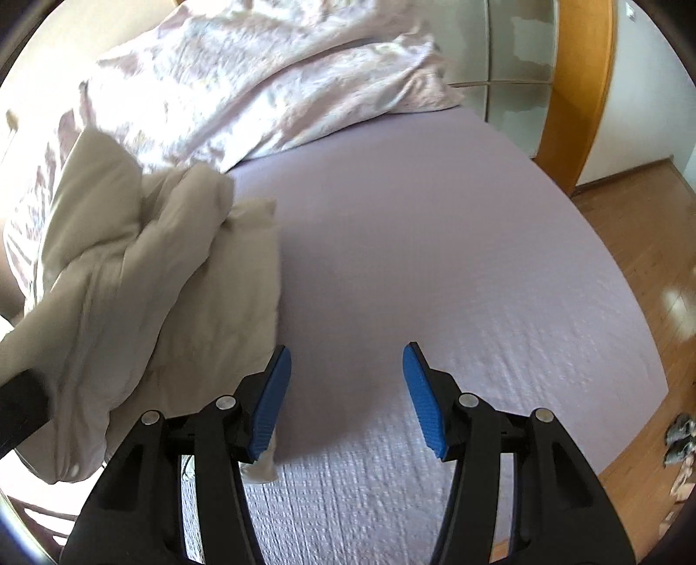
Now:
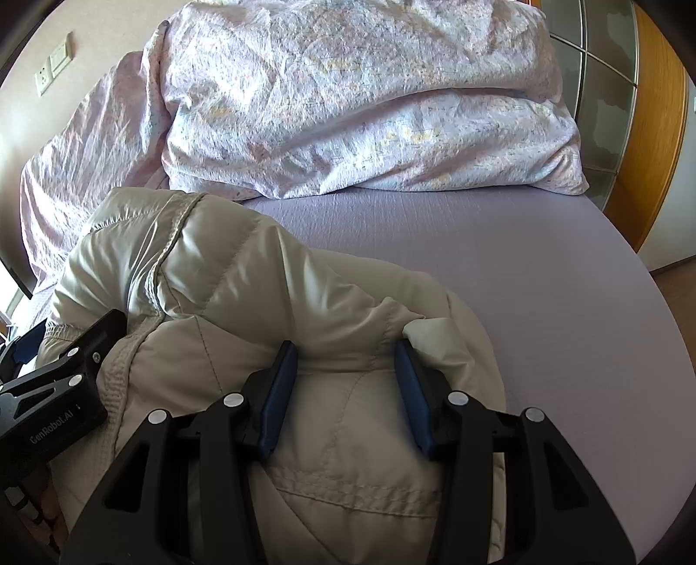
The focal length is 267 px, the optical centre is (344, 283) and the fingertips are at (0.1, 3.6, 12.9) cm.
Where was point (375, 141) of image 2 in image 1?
[246, 125]
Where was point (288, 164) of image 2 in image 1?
[195, 161]
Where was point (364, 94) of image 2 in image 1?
[226, 96]
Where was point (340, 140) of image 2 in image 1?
[225, 131]
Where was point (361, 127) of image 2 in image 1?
[236, 117]
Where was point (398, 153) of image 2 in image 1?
[262, 127]
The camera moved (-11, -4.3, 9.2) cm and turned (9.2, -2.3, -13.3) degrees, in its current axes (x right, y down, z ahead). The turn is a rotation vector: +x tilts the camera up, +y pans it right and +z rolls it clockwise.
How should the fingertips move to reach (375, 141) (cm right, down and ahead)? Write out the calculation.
In image 1: (246, 125)
Lens distortion: too large to triangulate
Depth ≈ 26.2 cm
Right of the camera ≈ 3.4 cm
Down from the camera ≈ -15.6 cm
From the fingertips = (right, down, depth) - fingertips = (3.4, -15.6, 26.2) - (0.1, 3.6, 12.9) = (3.3, -19.2, 13.3) cm
Between the fingers? no
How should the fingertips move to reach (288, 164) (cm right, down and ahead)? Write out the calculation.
In image 1: (195, 161)
Lens distortion: too large to triangulate
Depth ≈ 28.3 cm
Right of the camera ≈ -6.5 cm
Down from the camera ≈ -13.8 cm
From the fingertips = (right, down, depth) - fingertips = (-6.5, -13.8, 28.3) - (0.1, 3.6, 12.9) = (-6.6, -17.4, 15.4) cm
Between the fingers? no
